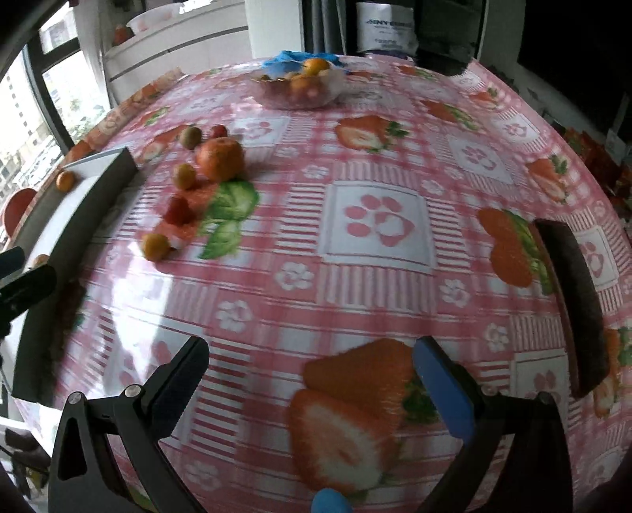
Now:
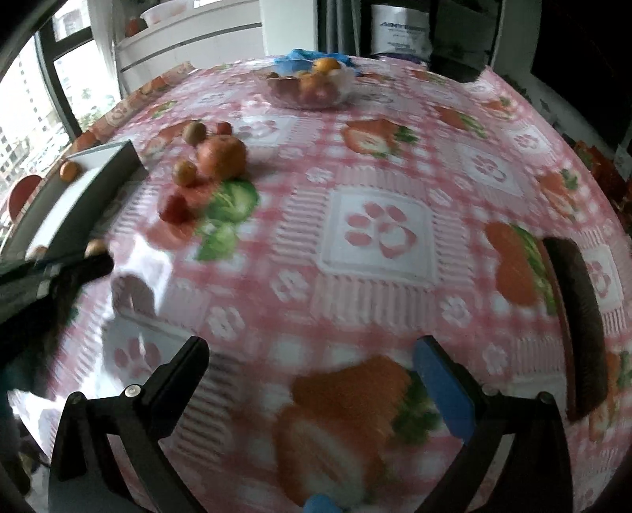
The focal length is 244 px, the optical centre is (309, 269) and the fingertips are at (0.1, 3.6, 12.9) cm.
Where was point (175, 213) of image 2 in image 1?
[178, 214]
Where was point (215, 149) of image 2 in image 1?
[214, 151]
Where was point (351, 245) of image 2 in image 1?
[351, 235]
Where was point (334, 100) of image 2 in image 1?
[325, 100]
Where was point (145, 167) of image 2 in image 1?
[142, 173]
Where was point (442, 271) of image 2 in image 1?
[440, 256]
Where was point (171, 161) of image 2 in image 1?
[169, 166]
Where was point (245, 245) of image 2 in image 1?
[248, 242]
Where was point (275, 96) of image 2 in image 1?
[267, 97]
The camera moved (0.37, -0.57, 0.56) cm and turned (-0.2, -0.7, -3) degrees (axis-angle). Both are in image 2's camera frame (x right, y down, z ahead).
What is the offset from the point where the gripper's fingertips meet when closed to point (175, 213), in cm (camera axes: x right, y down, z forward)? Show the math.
Match in image 1: (178, 214)
Lens distortion: large, but it has little effect on this depth
Corrected for the turn = (178, 214) rotated by (0.2, 0.7, 3) degrees = (185, 207)
Shift in x = 185 - 175 = 10 px
Pixels from centre = 185 - 309 = -124 px
Depth = (focal length * move right - pixels from centre * move ahead) / shift = (244 * 0.37 - (-124) * 0.56) / 10 = (90.28 - (-69.44)) / 10 = 159.72 / 10 = 16.0 cm
Right of the camera ≈ -10.1 cm
Down from the camera ≈ -4.3 cm
From the fingertips = (right, down, depth) - fingertips = (-10.1, -4.3, 16.0) - (0.1, 3.6, 12.9) = (-10.2, -7.9, 3.1) cm
Between the fingers? no
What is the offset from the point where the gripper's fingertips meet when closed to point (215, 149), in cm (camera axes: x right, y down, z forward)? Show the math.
Match in image 1: (214, 151)
Lens distortion: too large to triangulate
Depth ≈ 15.6 cm
Right of the camera ≈ -7.0 cm
Down from the camera ≈ -9.0 cm
From the fingertips = (right, down, depth) - fingertips = (-7.0, -9.0, 15.6) - (0.1, 3.6, 12.9) = (-7.1, -12.6, 2.7) cm
Between the fingers? no
